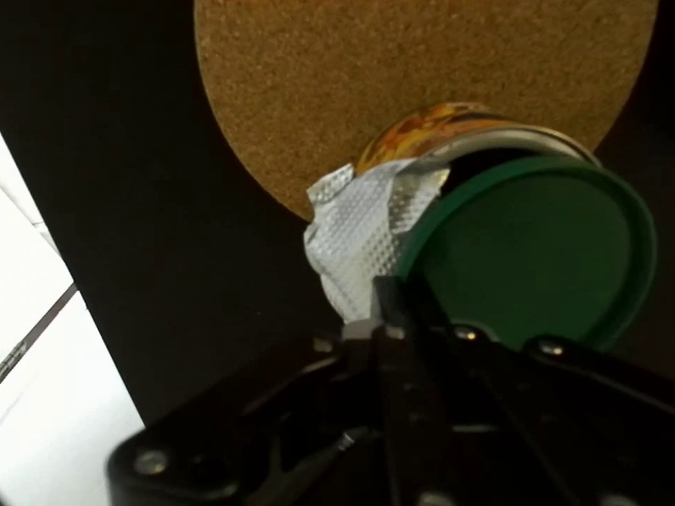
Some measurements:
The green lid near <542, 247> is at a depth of 17cm.
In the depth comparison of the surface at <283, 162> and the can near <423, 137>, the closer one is the can near <423, 137>.
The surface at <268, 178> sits 23cm from the camera.
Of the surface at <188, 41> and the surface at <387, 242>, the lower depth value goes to the surface at <387, 242>.
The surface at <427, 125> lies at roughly 19cm from the camera.
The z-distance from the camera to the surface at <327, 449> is 12cm.
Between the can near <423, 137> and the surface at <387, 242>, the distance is 4cm.
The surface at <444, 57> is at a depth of 21cm.
